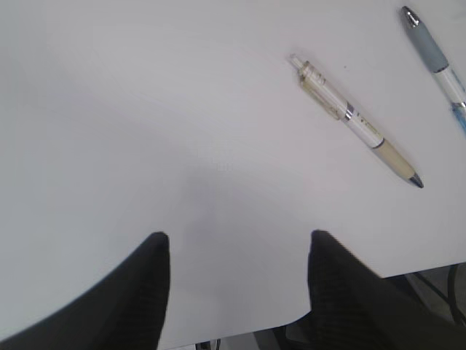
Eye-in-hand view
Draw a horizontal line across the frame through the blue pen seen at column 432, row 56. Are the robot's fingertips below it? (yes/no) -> Yes.
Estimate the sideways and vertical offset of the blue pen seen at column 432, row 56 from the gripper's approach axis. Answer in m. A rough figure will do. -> To center the blue pen seen at column 432, row 56 on the tool axis, the gripper moves 0.15 meters right and 0.05 meters up.
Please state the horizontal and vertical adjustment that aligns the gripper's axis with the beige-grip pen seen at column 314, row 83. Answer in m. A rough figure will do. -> The sideways and vertical offset from the gripper's axis to the beige-grip pen seen at column 314, row 83 is 0.06 meters right and 0.03 meters up.
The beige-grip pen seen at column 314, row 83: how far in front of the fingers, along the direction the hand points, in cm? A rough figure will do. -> Around 16 centimeters to go.
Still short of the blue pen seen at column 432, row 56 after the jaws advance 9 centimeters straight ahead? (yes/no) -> yes
